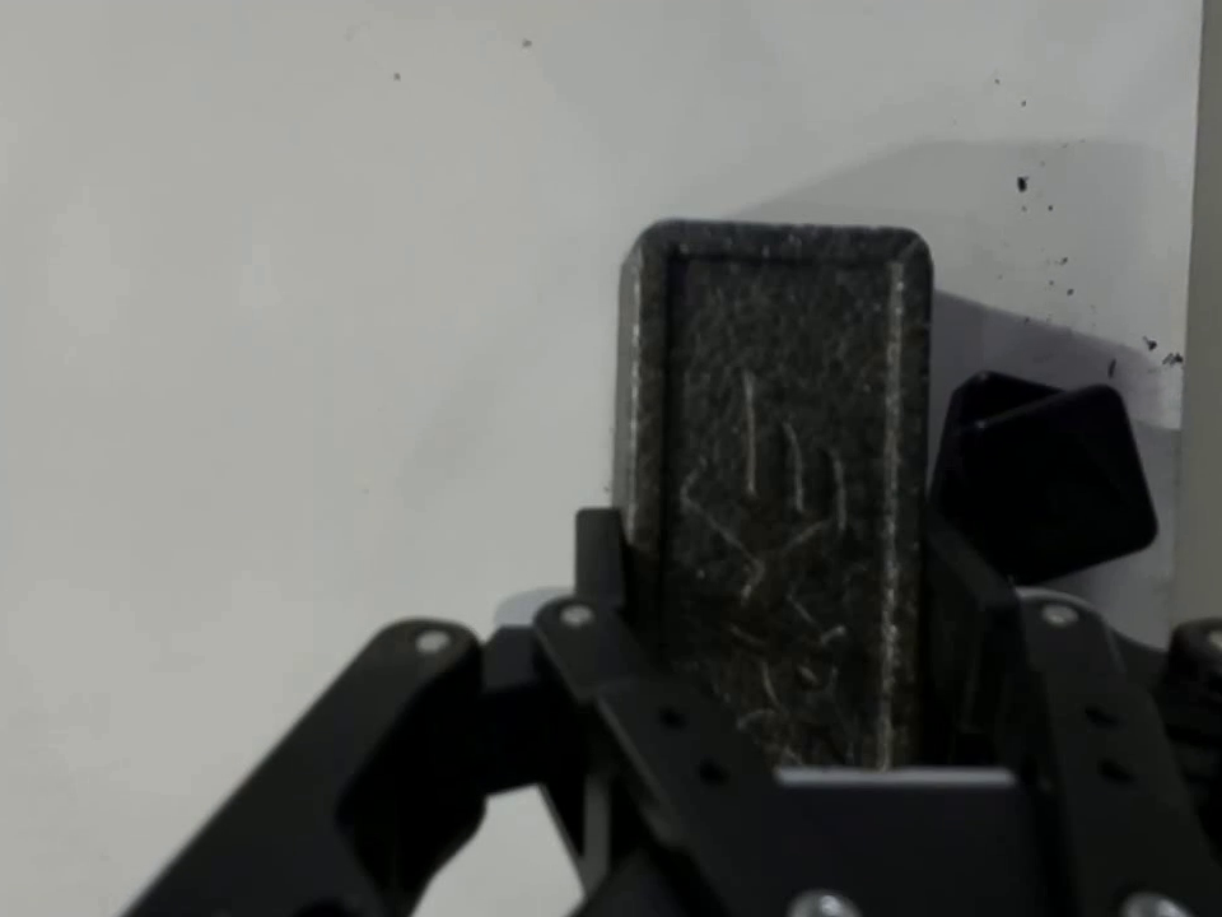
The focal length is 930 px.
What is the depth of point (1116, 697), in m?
0.099
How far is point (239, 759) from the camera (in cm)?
17.5
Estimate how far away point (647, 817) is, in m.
0.087
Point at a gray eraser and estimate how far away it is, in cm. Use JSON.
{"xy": [782, 371], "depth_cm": 15.1}
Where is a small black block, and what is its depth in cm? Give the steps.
Position in the image: (1049, 484)
Edges: (1009, 377), (1062, 575)
Size in the image = √((1062 - 1009)² + (575 - 377)²) = 205 px
Actual size ≈ 3.9 cm
Distance = focal length · actual size / size in the image = 930 · 3.9 / 205 = 17.7 cm
